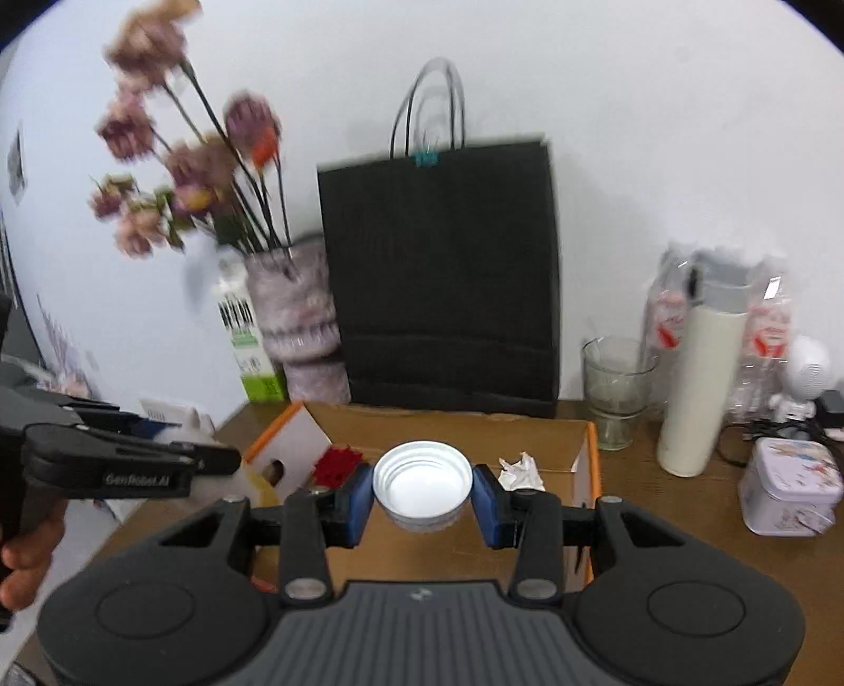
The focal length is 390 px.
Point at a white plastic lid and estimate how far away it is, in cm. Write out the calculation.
Location: (422, 483)
Edges: (423, 440), (423, 531)
Size in the image = 531 - 440 = 91 px
Real size ≈ 3.3 cm
Distance from the camera = focal length · real size / size in the image = 390 · 3.3 / 91 = 14.1 cm
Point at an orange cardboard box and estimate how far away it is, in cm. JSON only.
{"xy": [591, 465], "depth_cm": 29.8}
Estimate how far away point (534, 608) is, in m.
0.052
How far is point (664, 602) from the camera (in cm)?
4.6
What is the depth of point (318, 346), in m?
0.489
